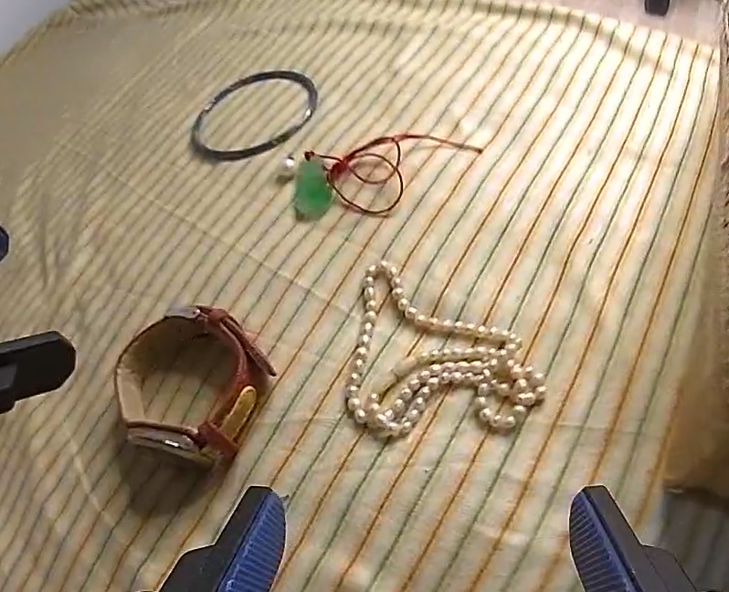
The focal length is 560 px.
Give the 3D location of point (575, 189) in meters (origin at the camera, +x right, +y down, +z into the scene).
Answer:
(0.086, -0.045, 0.218)

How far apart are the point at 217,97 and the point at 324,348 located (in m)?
0.183

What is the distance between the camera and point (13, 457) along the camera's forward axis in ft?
0.692

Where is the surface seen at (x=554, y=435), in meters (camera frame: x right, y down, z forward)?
(0.061, 0.044, 0.169)

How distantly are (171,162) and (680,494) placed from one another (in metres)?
0.277

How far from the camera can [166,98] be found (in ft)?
1.043

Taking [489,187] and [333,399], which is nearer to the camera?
[333,399]

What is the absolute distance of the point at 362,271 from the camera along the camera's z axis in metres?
0.217

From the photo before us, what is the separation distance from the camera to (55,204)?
0.951 ft

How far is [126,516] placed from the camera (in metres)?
0.186

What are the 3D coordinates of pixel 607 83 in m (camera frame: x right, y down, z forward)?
(0.119, -0.110, 0.251)

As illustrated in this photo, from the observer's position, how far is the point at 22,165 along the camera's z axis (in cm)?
32.3

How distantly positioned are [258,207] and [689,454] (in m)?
0.199

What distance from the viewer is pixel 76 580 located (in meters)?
0.176

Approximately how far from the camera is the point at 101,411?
212 millimetres

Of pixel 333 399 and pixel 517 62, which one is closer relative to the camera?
pixel 333 399

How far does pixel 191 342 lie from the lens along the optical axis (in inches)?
8.59

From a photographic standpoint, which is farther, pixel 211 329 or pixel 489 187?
pixel 489 187

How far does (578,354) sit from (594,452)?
3.5cm

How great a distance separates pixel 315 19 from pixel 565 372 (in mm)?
267

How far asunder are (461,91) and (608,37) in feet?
0.304

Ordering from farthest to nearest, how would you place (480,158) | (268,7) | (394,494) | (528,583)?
1. (268,7)
2. (480,158)
3. (394,494)
4. (528,583)

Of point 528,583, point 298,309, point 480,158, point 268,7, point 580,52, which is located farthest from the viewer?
point 268,7
